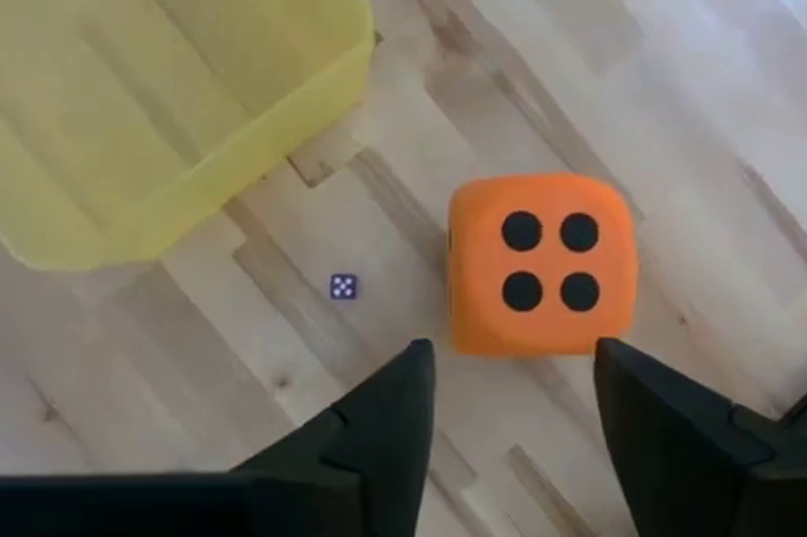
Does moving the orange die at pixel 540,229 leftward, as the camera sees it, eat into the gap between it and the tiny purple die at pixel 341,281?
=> yes
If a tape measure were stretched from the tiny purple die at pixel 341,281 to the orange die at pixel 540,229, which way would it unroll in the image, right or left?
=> right
